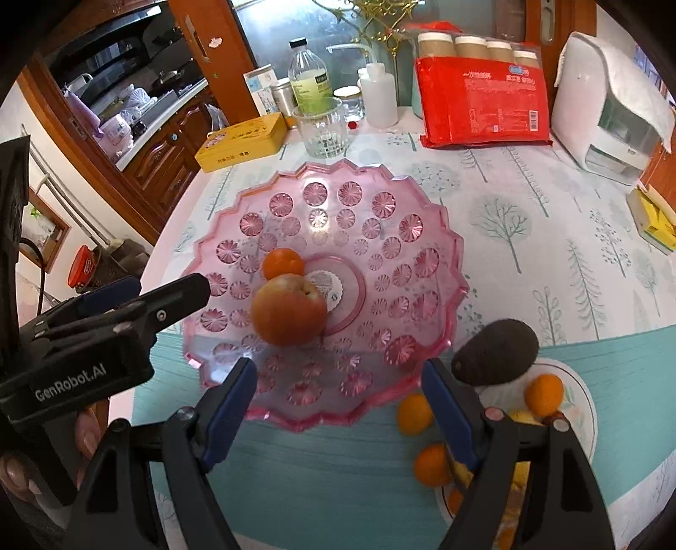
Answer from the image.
depth to pixel (442, 457)	16 cm
pixel (187, 263) depth	35 cm
Euclidean pixel (219, 365)–pixel (187, 263)	22 cm
which farther pixel (485, 112) or pixel (303, 355)	pixel (485, 112)
pixel (396, 396) distance to camera	16 cm
front-most of pixel (219, 365), pixel (397, 152)	pixel (219, 365)
est. distance pixel (396, 396) to pixel (397, 152)	37 cm
